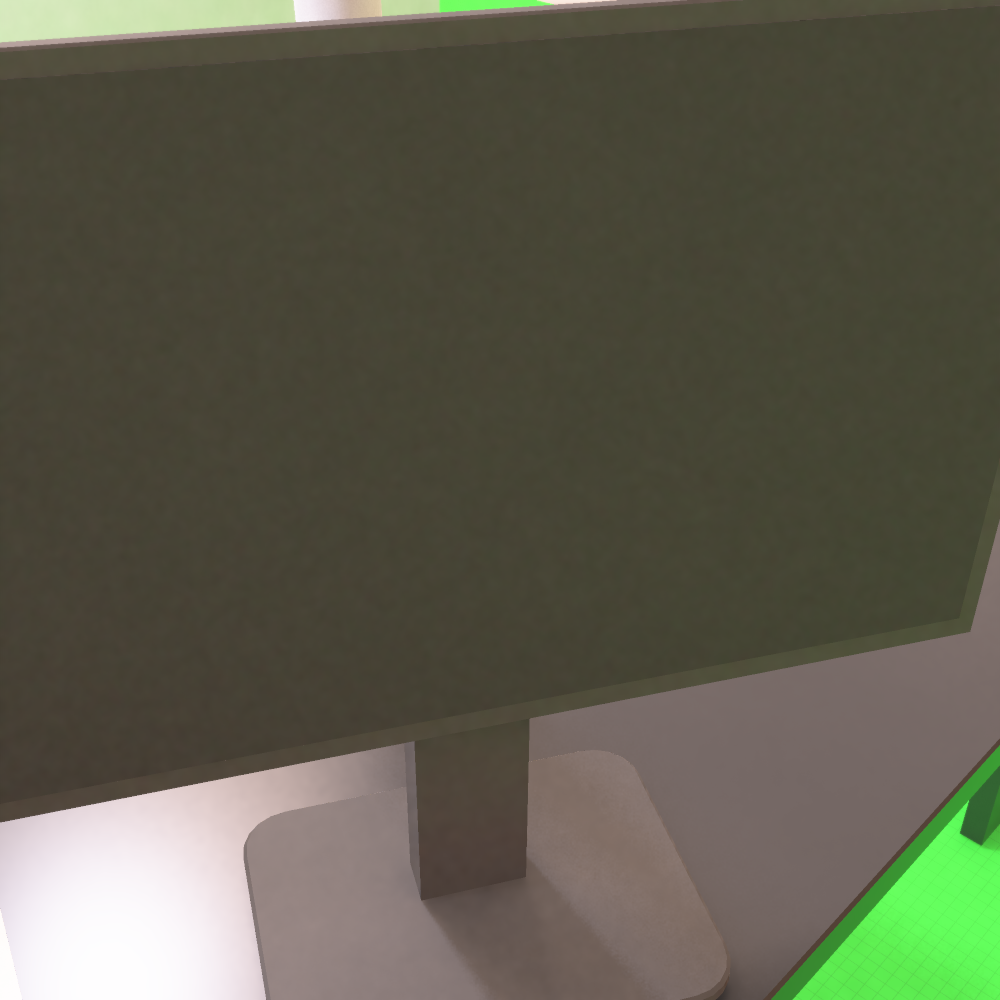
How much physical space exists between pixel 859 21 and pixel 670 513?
0.205m

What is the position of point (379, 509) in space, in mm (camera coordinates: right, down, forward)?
(-47, 4, 520)

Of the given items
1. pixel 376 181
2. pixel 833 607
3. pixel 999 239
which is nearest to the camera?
pixel 376 181

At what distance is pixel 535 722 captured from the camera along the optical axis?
790 mm

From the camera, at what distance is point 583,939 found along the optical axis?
2.135ft

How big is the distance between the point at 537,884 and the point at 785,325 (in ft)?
1.047

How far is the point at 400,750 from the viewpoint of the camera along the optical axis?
771mm

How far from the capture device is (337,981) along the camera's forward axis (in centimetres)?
63.0

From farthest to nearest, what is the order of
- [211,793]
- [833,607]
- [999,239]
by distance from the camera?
[211,793], [833,607], [999,239]

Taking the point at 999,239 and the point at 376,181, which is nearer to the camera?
the point at 376,181

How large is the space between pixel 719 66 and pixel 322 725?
311 mm

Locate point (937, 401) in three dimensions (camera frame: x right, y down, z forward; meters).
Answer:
(0.187, -0.042, 0.570)

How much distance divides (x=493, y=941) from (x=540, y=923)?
1.00 inches

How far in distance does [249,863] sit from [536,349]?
340 millimetres

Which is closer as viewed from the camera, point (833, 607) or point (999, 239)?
point (999, 239)

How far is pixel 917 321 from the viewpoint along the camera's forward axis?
21.39 inches

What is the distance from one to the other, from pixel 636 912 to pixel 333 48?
442 mm

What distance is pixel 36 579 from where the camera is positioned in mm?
495

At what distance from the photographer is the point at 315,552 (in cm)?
52.3

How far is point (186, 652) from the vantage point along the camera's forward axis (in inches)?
20.95

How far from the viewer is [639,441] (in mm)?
537

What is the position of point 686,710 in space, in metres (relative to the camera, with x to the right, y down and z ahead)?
(0.112, 0.126, 0.799)
